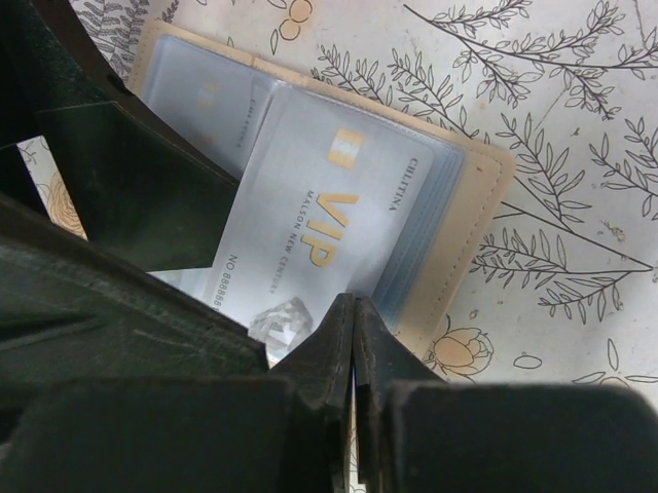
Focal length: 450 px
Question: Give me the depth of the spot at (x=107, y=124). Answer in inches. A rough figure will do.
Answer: About 6in

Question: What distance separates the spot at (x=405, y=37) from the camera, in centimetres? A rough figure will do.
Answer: About 15cm

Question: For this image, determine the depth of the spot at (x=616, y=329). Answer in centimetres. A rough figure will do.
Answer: About 13cm

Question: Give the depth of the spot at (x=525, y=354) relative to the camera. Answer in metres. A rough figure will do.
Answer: About 0.14m

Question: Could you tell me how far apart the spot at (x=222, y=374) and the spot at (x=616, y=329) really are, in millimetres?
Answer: About 114mm

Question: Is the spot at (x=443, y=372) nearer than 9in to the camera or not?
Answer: Yes

